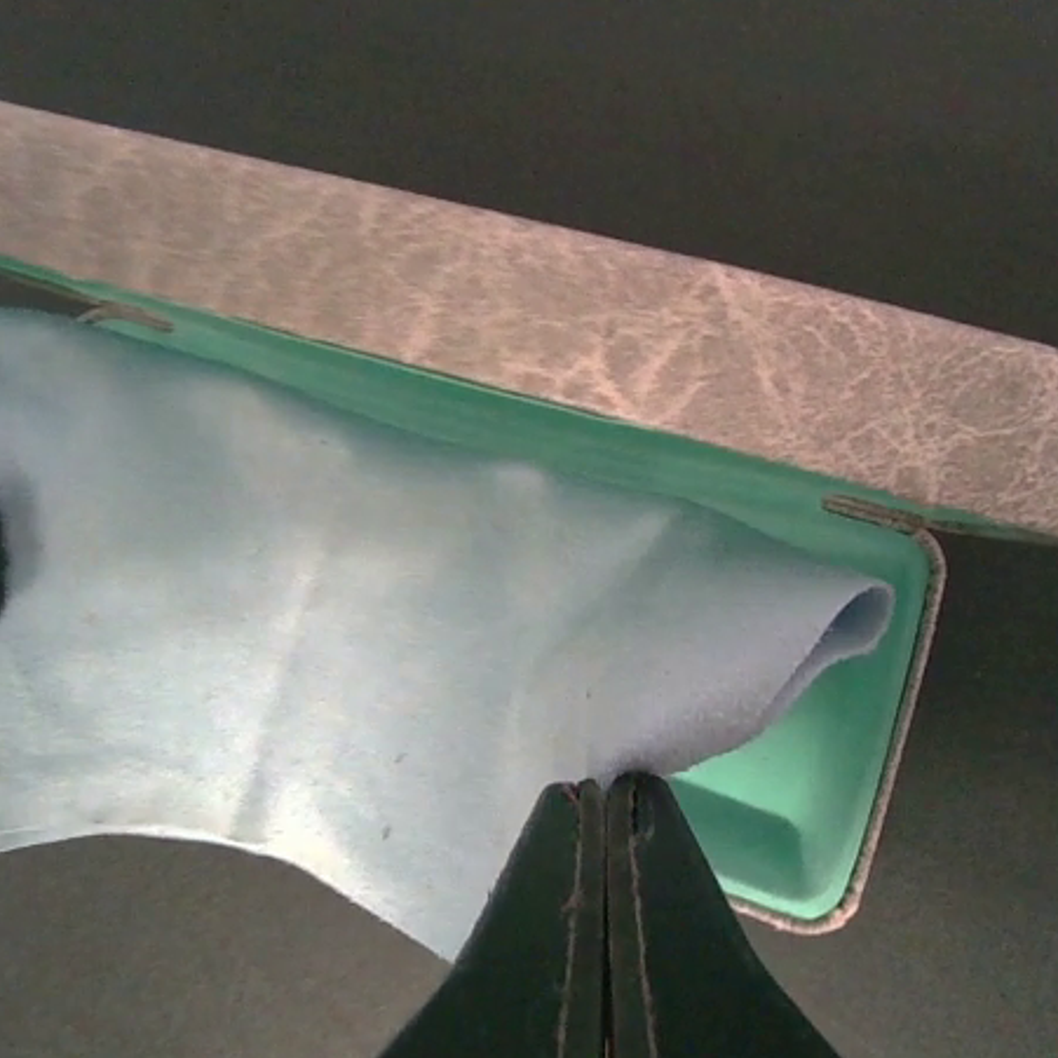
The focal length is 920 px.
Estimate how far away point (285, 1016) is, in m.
0.165
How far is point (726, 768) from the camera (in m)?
0.158
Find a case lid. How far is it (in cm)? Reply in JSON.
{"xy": [927, 421], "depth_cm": 8.5}
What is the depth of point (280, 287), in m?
0.094
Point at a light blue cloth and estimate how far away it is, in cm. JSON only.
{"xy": [313, 636], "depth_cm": 12.2}
